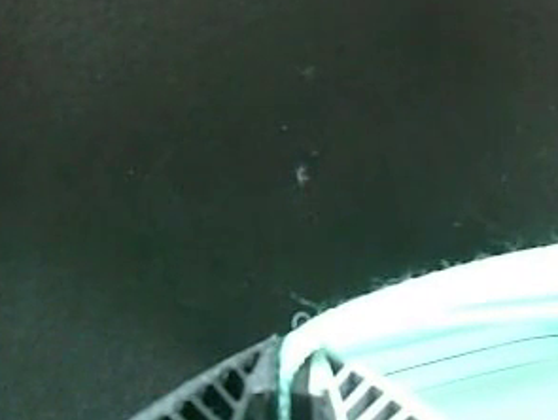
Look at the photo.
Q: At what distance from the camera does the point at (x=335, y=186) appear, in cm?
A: 32.5cm.
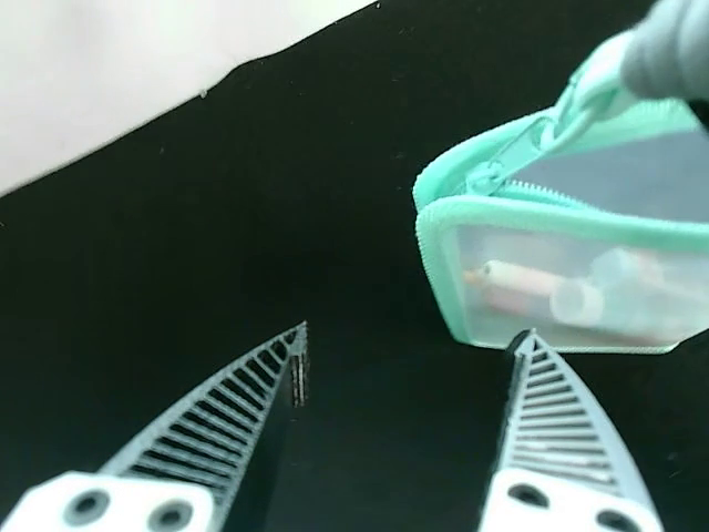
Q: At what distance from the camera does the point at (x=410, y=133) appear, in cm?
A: 34.4cm.
